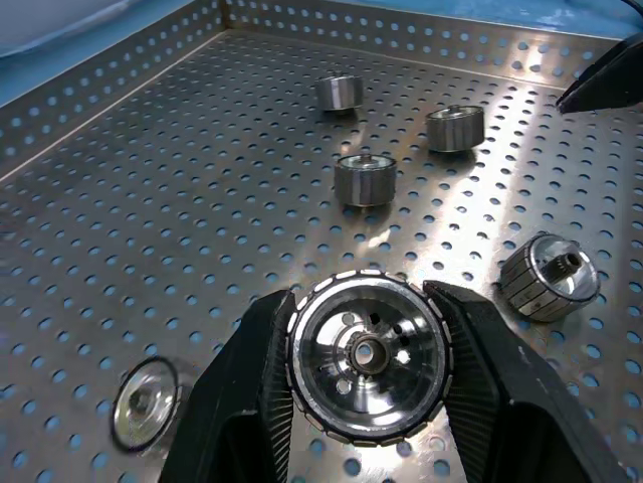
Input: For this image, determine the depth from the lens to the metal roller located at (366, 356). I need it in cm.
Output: 8.4 centimeters
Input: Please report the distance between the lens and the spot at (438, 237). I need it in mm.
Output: 225 millimeters
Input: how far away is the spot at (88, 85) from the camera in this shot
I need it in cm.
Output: 32.4 centimeters
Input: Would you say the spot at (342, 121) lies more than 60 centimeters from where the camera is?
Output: No
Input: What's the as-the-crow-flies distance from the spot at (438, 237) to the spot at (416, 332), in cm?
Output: 15.1 centimeters
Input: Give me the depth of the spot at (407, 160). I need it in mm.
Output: 274 millimeters
